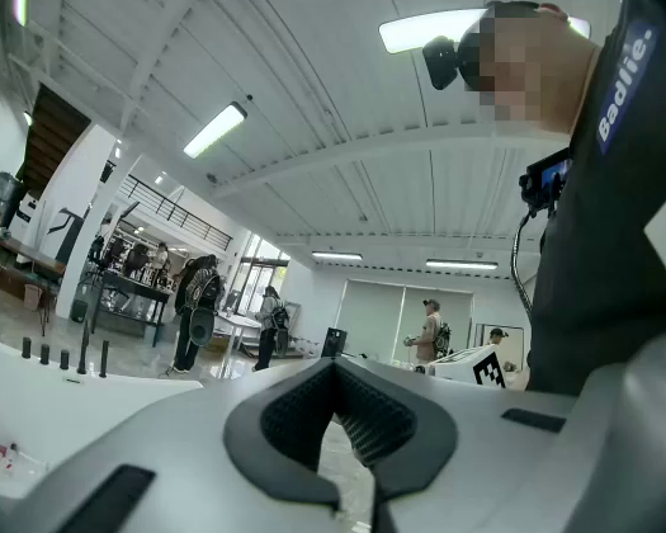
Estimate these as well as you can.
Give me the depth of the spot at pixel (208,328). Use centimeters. 213.8 cm
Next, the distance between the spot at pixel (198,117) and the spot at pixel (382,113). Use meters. 2.118 m
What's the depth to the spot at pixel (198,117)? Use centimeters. 166.5 cm
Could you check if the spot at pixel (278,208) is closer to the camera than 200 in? yep
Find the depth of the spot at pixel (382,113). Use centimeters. 138.1 cm
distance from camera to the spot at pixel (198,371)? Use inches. 88.4 in
